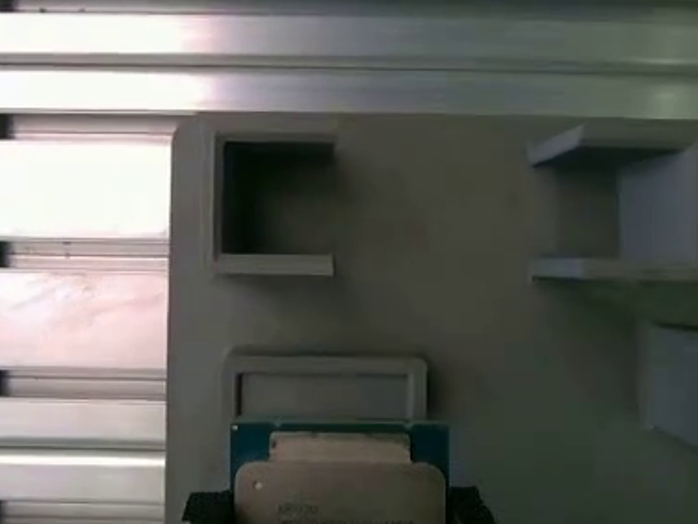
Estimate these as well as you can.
Operator: The grey plate @ (520, 393) is how far from the shallow rectangular pocket @ (325, 389)? Answer in a sentence.
Robot: The distance of the shallow rectangular pocket @ (325, 389) from the grey plate @ (520, 393) is about 6.0 centimetres.
Operator: What is the direct line distance between point (517, 39) and point (270, 366)? Tell me briefly.
Robot: Between point (517, 39) and point (270, 366), the distance is 12.6 centimetres.
Operator: Next, the distance between point (381, 368) and point (127, 264). Tell me briefly.
Robot: The distance from point (381, 368) to point (127, 264) is 8.4 centimetres.
Operator: I'm wondering how far point (574, 506) is from point (41, 363). Tell me briefly.
Robot: Point (41, 363) and point (574, 506) sit about 16.7 centimetres from each other.
Operator: the depth at the grey plate @ (520, 393)? Answer in a sentence.
Robot: The z-distance from the camera to the grey plate @ (520, 393) is 22.6 centimetres.
Operator: I need to know: is point (127, 264) over 30 centimetres from the camera? Return a boolean.
Robot: False
Operator: Along the viewing direction, how far away is point (574, 506)? Tell me briefly.
Robot: The camera sees point (574, 506) at a depth of 22.8 centimetres.
